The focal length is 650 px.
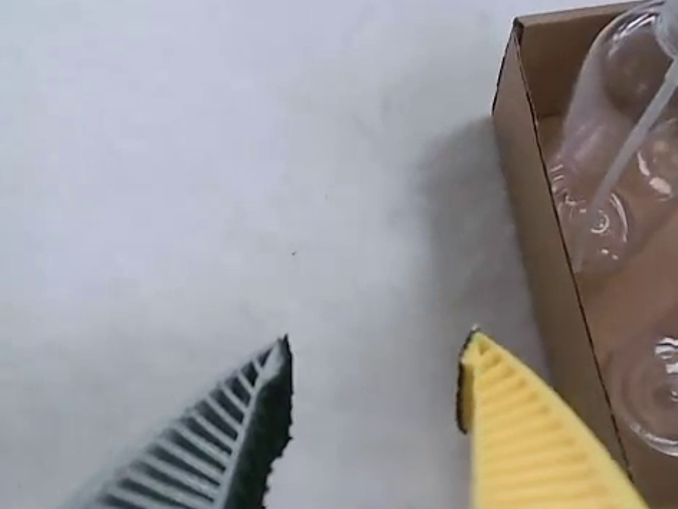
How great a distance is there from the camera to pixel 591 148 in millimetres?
174

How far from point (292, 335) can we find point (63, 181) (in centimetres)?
10.8

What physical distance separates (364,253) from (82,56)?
0.480 ft

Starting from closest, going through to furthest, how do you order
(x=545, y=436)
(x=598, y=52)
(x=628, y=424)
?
(x=545, y=436) < (x=598, y=52) < (x=628, y=424)

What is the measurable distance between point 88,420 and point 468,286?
5.29 inches

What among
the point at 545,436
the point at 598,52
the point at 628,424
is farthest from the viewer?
the point at 628,424

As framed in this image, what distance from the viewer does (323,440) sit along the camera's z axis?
0.685ft

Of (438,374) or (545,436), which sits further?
(438,374)

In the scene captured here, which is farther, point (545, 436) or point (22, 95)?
point (22, 95)

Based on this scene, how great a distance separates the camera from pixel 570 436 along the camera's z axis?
0.10 meters

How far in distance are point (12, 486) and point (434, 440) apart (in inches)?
5.27

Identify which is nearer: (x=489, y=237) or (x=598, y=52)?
(x=598, y=52)

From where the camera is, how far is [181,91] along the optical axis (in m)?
0.26

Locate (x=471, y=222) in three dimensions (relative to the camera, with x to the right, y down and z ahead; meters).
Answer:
(0.048, -0.012, 0.234)

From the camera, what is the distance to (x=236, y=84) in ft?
0.85

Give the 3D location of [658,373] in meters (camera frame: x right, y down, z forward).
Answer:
(0.102, 0.038, 0.210)

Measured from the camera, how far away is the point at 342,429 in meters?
0.21

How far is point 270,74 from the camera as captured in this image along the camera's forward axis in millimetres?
261

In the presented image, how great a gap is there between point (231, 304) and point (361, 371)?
2.00 inches

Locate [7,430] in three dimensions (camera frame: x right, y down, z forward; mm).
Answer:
(-108, 57, 214)

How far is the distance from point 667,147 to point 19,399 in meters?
0.21

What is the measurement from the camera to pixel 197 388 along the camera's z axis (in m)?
0.22

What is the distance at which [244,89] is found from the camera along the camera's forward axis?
0.848 ft
